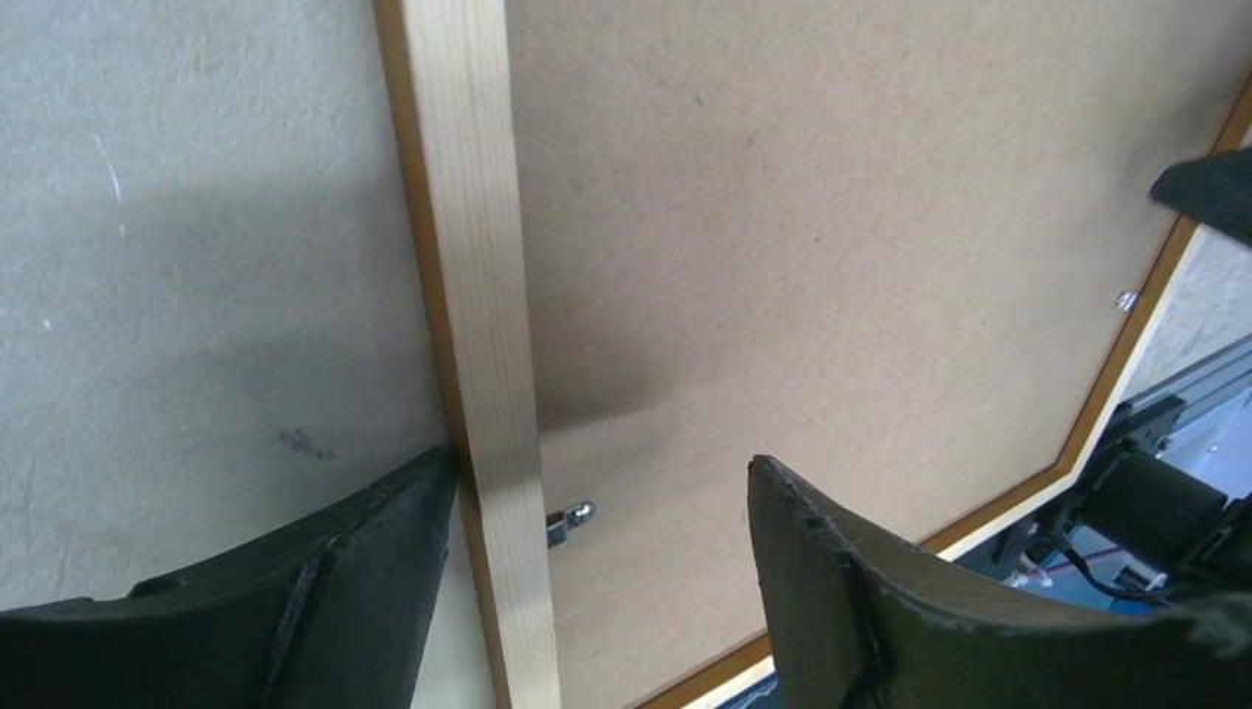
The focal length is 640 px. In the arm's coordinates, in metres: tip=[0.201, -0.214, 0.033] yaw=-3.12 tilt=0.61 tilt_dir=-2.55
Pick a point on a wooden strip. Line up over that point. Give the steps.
Wooden strip: at (440, 37)
Spot straight below the gripper: (571, 428)
Error right in the picture ~ -0.024 m
Error up in the picture ~ 0.090 m
Picture right, in the arm's axes = (cos(yaw), sin(yaw)) = (cos(-3.12), sin(-3.12)) = (-1.000, -0.022)
Picture up, in the arm's axes = (-sin(yaw), cos(yaw)) = (0.022, -1.000)
Move = error right * picture right + error up * picture up = -0.024 * (-1.000, -0.022) + 0.090 * (0.022, -1.000) = (0.026, -0.089) m
Goal = tip + move = (0.201, -0.214) + (0.026, -0.089) = (0.227, -0.303) m
Length of the move = sqrt(0.026**2 + (-0.089)**2) = 0.093 m
Lined up already (within 0.02 m)? 0.093 >= 0.02, so no
